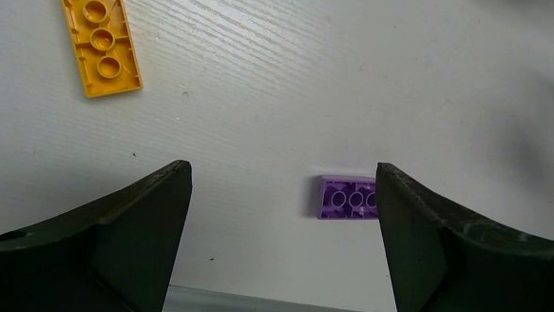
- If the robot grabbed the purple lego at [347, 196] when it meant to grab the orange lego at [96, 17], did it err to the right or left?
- Right
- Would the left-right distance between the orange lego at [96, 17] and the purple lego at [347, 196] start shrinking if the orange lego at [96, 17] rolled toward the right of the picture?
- Yes
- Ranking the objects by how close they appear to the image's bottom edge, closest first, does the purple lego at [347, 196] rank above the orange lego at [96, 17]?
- Yes
